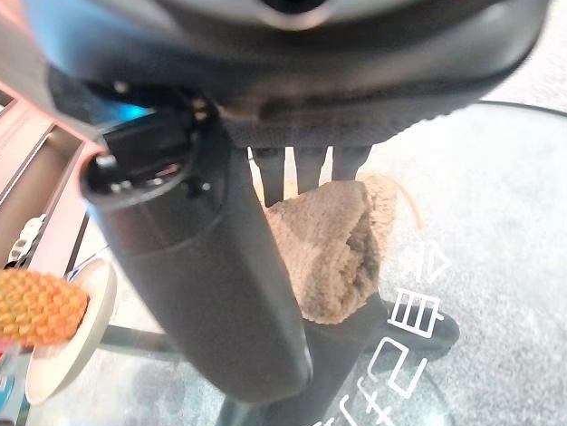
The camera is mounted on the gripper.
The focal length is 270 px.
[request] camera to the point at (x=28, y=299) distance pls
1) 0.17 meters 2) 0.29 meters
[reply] 2)
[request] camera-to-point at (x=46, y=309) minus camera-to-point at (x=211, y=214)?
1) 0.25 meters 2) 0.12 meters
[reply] 1)
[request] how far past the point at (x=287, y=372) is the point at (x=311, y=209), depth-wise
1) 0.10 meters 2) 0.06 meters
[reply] 2)
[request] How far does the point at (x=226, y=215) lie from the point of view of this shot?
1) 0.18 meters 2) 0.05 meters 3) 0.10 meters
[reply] 2)
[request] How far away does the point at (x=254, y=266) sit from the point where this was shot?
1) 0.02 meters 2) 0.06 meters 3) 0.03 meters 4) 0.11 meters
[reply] 2)
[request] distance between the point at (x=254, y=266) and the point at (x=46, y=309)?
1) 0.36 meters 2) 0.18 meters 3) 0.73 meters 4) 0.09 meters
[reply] 1)
